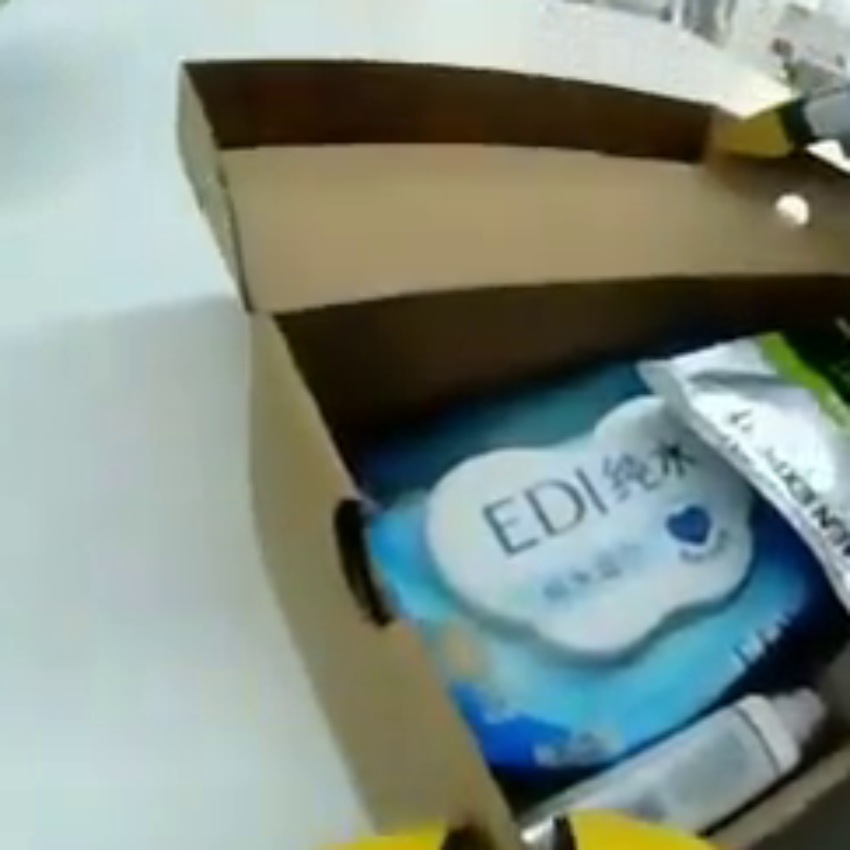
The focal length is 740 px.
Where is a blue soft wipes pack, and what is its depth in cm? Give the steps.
Pixel: (596, 578)
Edges: (497, 405), (688, 723)
Size in pixels = √((688 - 497)² + (723 - 405)²) = 371 px
Actual size ≈ 11.6 cm
Distance from the camera = focal length · actual size / size in pixels = 740 · 11.6 / 371 = 23.1 cm
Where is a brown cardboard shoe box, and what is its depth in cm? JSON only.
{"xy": [438, 236], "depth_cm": 22.4}
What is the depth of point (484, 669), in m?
0.20
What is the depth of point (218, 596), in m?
0.22
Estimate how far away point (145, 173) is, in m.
0.38
